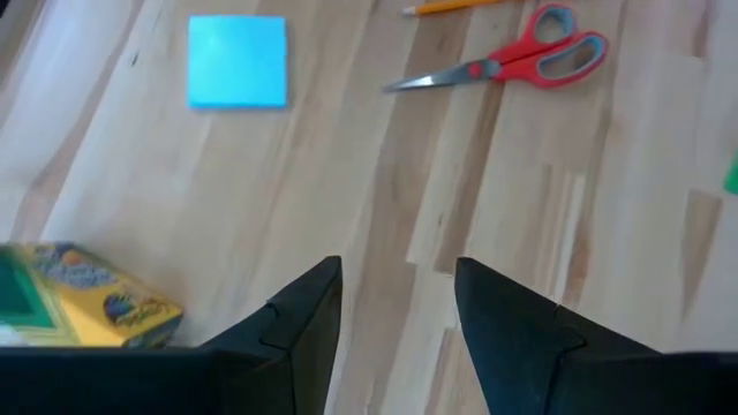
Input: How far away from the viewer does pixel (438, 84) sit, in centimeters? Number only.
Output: 32.2
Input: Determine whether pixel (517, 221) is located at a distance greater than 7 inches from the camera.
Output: Yes
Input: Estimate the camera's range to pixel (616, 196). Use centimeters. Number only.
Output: 32.5
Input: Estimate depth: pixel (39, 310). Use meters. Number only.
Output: 0.203
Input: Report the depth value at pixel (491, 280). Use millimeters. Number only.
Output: 87
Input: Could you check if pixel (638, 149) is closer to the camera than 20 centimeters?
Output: No
